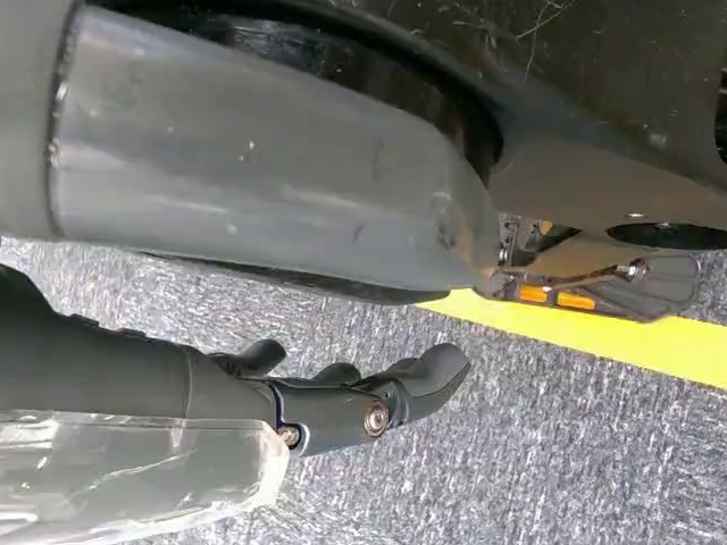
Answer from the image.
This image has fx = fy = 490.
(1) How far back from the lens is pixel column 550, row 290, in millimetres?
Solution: I'd estimate 659 mm.
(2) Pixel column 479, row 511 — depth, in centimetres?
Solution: Roughly 68.2 cm.
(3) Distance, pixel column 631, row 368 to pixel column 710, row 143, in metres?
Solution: Roughly 0.549 m in a straight line.
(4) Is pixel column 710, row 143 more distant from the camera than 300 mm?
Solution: no
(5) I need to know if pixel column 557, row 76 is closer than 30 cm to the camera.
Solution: yes
